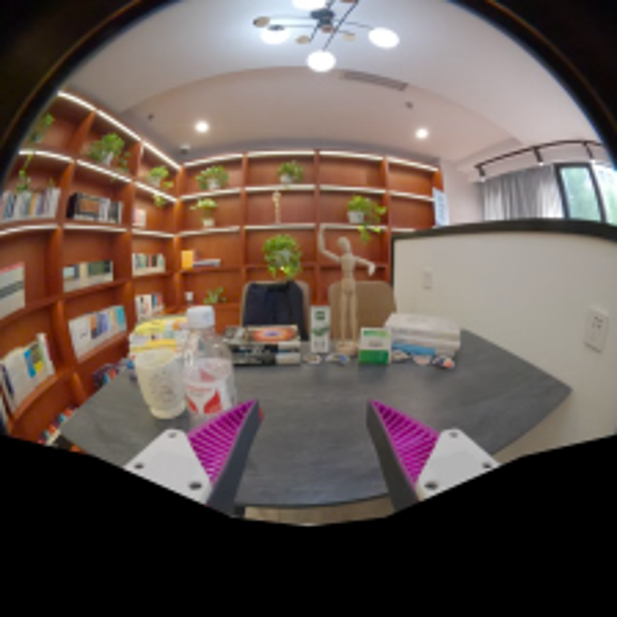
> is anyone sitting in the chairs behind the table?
no, they're empty
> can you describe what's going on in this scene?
a gripper with purple ridged fingers is reaching over a dark grey table in a room lined with wooden bookshelves. the table has a clear plastic bottle, a cup, some books, small boxes and a wooden mannequin on it. there are chairs behind the table and leafy plants on the shelves.
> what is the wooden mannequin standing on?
the dark grey table
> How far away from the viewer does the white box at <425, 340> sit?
The camera is 62 cm from the white box at <425, 340>.
